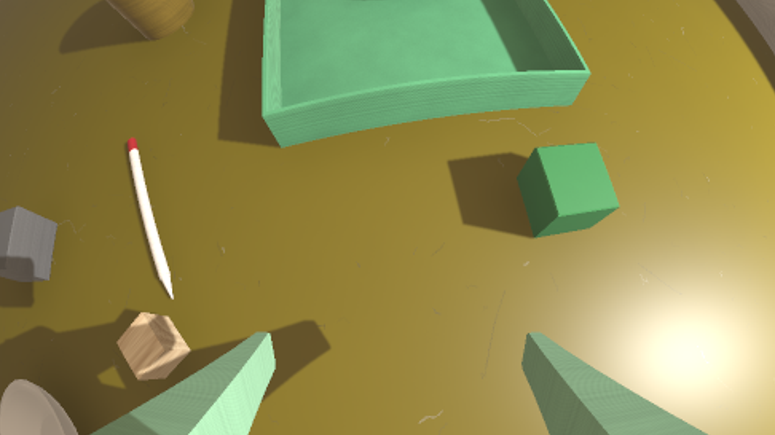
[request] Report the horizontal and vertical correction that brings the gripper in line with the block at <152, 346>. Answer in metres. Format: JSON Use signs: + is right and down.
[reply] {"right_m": -0.128, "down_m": 0.028}
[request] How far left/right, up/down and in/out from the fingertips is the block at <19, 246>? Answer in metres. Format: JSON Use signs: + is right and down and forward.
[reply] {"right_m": -0.271, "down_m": -0.024, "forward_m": 0.063}
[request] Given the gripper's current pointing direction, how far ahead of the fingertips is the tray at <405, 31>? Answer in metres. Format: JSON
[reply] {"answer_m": 0.167}
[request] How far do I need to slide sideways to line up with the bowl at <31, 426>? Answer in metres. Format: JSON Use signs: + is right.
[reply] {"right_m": -0.283}
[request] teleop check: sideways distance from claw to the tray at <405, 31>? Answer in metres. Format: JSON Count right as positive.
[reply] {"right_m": 0.005}
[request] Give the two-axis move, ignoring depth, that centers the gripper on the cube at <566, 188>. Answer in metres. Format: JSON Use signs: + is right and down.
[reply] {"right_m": 0.080, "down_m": -0.045}
